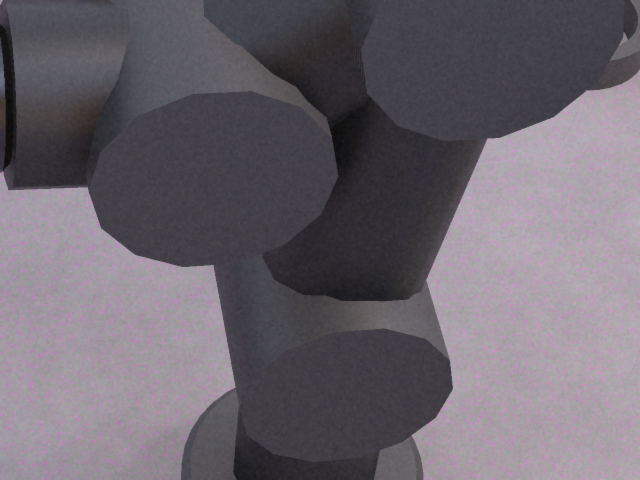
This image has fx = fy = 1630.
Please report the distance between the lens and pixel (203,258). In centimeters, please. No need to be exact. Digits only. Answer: 60
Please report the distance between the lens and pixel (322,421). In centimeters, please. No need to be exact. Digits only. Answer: 66
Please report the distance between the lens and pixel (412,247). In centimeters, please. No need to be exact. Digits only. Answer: 62
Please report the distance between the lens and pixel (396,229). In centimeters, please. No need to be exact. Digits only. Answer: 61
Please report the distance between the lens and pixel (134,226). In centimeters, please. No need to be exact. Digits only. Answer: 58
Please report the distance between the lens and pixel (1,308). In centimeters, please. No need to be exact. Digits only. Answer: 86
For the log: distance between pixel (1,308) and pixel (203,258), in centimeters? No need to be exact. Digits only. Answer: 30
